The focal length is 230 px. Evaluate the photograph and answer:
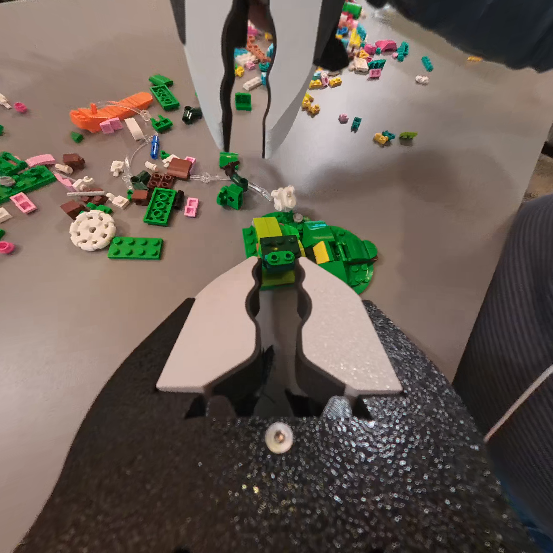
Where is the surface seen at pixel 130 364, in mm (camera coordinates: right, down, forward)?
(-43, 26, 68)

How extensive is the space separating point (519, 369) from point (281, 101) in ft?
0.778

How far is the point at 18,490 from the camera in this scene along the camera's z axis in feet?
0.343

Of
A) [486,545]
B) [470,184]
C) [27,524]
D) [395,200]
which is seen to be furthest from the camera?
[470,184]

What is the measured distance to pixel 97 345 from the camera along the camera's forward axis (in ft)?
0.439

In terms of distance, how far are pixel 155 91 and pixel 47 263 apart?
19.6cm

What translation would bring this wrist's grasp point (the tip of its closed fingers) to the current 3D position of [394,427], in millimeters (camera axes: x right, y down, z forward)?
(28, 45, -89)

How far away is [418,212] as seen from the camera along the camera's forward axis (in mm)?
215

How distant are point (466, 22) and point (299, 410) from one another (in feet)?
1.052

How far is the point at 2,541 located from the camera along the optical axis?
9.8 cm

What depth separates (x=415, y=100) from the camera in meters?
0.299

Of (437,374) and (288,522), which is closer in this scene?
(288,522)

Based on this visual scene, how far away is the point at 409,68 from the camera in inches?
13.12

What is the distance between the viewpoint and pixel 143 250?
15.7 cm

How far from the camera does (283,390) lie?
0.451 ft

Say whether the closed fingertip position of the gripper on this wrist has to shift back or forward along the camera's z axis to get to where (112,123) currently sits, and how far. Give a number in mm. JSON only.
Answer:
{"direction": "forward", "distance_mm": 56}

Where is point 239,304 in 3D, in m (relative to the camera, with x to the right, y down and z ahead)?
(-0.014, 0.011, 0.092)

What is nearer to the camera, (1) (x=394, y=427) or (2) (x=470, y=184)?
(1) (x=394, y=427)

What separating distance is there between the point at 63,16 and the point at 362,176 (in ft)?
1.270

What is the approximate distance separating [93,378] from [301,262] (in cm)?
12.9

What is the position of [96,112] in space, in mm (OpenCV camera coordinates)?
(-153, -140, 197)

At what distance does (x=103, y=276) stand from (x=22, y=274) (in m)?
0.046

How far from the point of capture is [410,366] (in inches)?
2.71

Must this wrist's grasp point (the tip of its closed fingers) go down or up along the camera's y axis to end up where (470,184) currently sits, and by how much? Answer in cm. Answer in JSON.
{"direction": "up", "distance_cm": 8.6}

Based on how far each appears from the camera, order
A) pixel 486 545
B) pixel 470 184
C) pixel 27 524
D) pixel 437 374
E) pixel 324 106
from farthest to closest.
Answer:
pixel 324 106, pixel 470 184, pixel 27 524, pixel 437 374, pixel 486 545

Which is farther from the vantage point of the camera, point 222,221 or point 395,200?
point 395,200

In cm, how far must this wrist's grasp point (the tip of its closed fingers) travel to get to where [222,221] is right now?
6.6
